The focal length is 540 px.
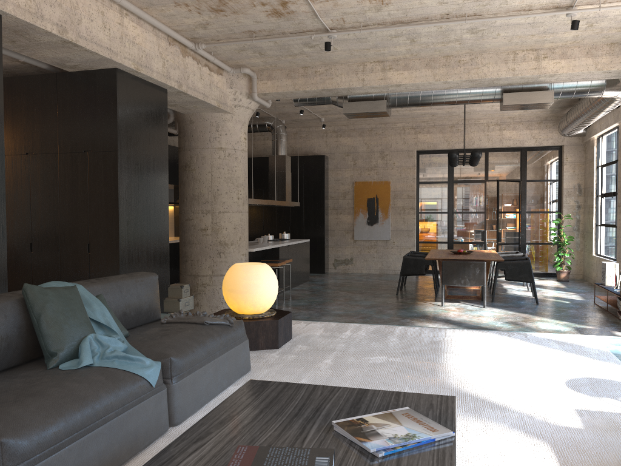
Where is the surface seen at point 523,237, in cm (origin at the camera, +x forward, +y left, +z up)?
(1303, -515, -11)

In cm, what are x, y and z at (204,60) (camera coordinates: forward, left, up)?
(711, 140, 227)

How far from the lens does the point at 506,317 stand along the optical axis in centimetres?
791

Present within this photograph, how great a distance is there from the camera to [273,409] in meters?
2.05

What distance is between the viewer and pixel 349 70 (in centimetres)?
765

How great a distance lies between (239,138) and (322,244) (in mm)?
5930

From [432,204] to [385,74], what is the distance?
658cm

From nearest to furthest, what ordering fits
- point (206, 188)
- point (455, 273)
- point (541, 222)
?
point (206, 188), point (455, 273), point (541, 222)

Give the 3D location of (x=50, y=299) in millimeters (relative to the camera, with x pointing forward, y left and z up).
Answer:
(2513, 1217, -310)

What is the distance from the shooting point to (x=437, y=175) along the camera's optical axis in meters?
13.5

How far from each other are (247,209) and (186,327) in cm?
538

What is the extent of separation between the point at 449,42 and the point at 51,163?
4.89 metres

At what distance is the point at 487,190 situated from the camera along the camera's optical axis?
19229mm

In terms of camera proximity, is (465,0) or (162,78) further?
(162,78)

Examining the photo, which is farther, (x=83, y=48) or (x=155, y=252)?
(x=155, y=252)

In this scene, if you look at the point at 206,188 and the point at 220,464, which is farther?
the point at 206,188

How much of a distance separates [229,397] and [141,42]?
4.66 metres

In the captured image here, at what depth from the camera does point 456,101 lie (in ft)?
26.6

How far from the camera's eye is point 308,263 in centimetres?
1221

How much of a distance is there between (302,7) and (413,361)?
149 inches

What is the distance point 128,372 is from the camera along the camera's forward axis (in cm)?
240

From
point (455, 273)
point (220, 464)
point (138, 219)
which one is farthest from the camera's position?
point (455, 273)

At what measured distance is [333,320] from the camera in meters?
7.72
